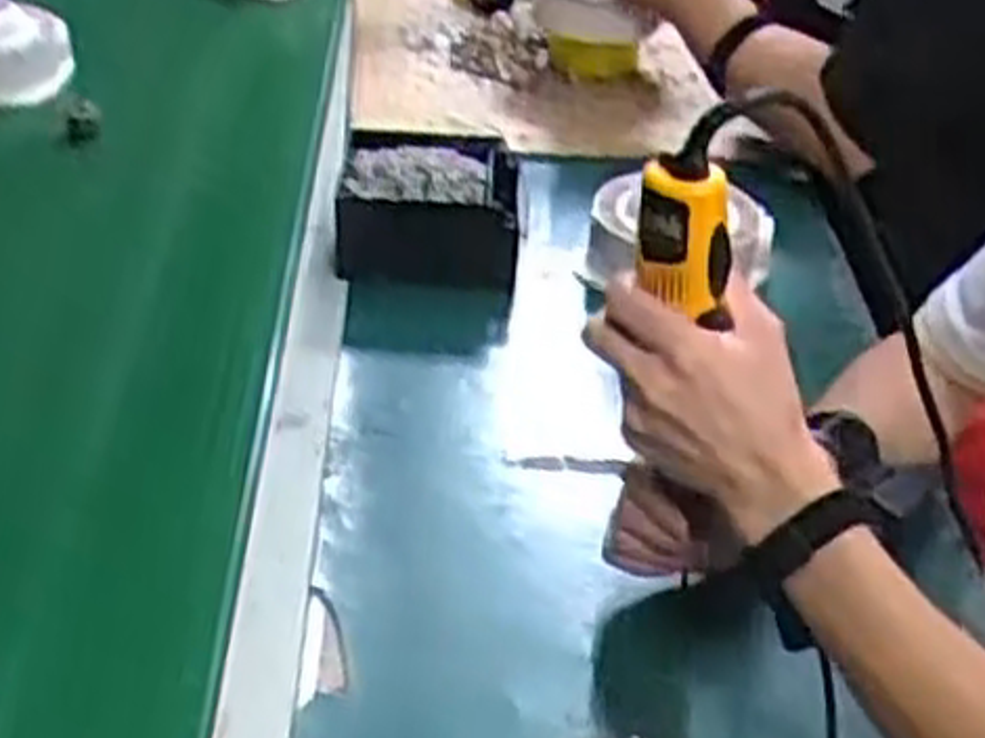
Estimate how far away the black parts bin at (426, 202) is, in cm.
114.8
